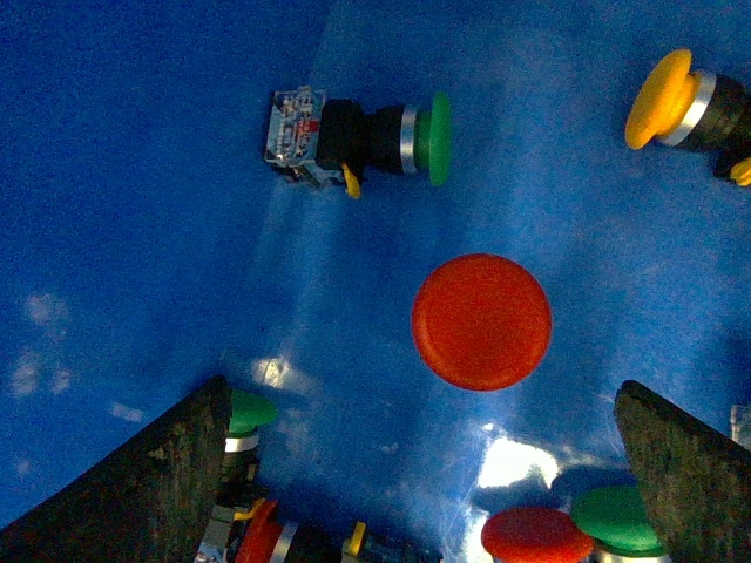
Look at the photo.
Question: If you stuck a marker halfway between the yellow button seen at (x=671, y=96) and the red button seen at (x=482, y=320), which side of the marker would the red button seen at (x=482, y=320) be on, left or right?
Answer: left

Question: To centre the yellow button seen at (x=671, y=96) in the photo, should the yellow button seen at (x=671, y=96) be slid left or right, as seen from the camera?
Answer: left

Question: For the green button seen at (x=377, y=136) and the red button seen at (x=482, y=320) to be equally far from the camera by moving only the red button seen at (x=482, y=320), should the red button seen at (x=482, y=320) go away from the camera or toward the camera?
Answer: away from the camera

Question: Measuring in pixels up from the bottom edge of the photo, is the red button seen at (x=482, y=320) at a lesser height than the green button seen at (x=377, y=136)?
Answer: yes

